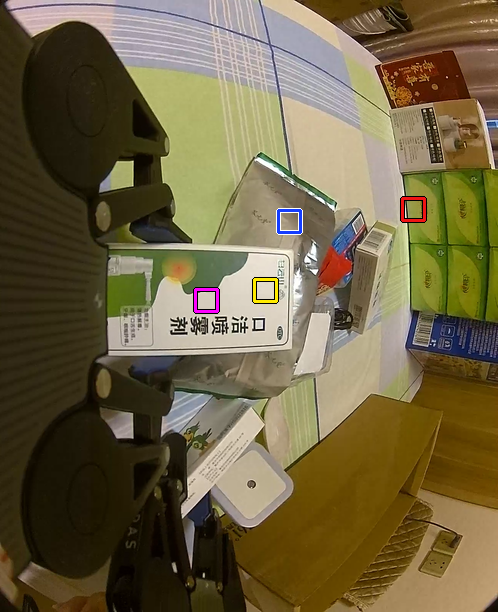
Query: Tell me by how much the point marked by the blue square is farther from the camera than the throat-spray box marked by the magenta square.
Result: 7.4 centimeters
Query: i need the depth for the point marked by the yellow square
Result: 13.2 centimeters
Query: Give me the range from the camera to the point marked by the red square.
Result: 44.6 centimeters
